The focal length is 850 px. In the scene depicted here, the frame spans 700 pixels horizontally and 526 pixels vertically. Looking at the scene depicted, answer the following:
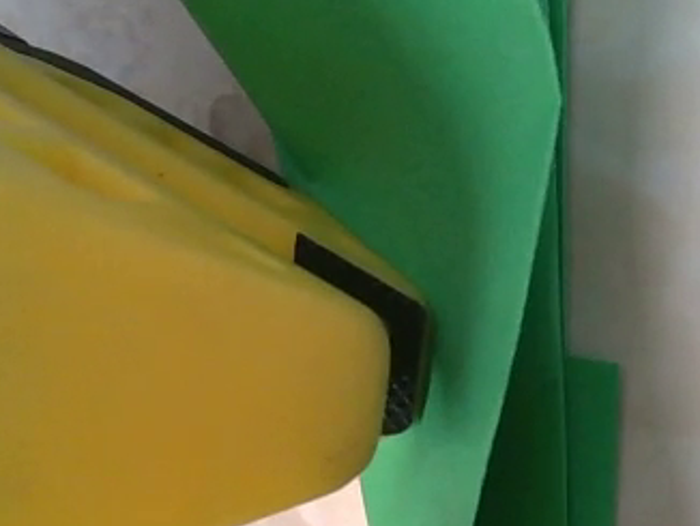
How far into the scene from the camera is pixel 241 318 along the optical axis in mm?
64

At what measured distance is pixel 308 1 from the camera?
96 millimetres

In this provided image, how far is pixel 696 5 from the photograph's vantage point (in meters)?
0.073

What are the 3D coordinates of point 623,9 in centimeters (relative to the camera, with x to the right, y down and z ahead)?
(2.5, -2.3, 7.9)

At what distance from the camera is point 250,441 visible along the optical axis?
6.5 centimetres

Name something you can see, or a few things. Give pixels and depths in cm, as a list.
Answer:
- green paper (451,164): 9.1 cm

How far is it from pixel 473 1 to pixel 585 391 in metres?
0.039

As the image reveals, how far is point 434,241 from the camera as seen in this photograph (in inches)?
3.69

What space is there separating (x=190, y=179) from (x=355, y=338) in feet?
0.102

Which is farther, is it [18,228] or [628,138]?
[628,138]

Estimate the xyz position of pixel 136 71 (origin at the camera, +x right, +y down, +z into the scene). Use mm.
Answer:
(-37, -33, 156)

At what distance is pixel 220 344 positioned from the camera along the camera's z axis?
63 millimetres

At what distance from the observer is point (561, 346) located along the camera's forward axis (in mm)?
82

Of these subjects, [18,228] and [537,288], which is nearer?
[18,228]

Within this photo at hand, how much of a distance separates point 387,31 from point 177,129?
33 mm

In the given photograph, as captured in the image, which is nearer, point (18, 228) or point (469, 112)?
point (18, 228)

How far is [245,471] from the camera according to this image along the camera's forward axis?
6.5 cm
